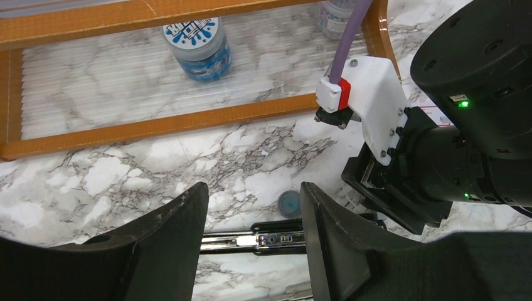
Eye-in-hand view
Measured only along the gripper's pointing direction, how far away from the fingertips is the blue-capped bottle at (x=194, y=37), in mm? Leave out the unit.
191
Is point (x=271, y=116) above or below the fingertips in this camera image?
above
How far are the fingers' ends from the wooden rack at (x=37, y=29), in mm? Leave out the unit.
206
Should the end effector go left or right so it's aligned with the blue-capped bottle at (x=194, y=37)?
left
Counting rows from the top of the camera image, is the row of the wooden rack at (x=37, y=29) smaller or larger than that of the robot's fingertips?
smaller
